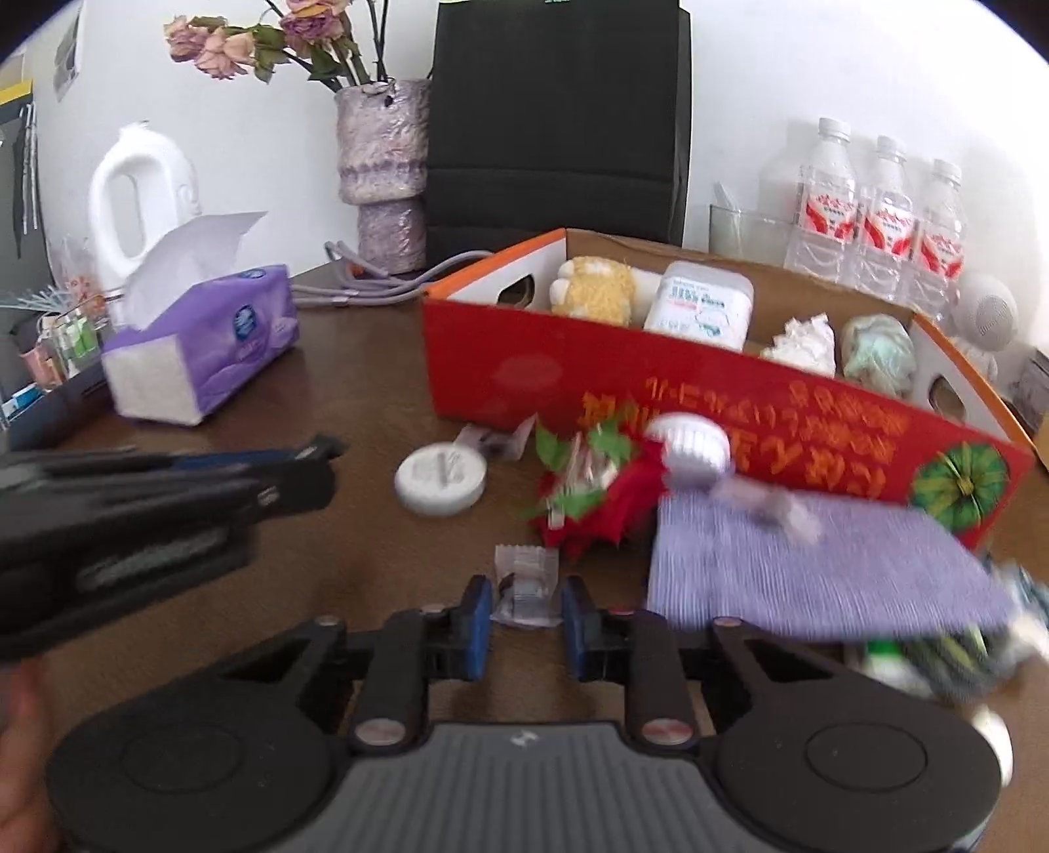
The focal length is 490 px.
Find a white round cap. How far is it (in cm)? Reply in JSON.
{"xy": [442, 478], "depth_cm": 21.7}
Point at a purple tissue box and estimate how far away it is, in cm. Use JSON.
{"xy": [172, 371], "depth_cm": 24.0}
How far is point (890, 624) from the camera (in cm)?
11.6
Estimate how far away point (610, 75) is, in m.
0.31
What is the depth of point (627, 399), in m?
0.22
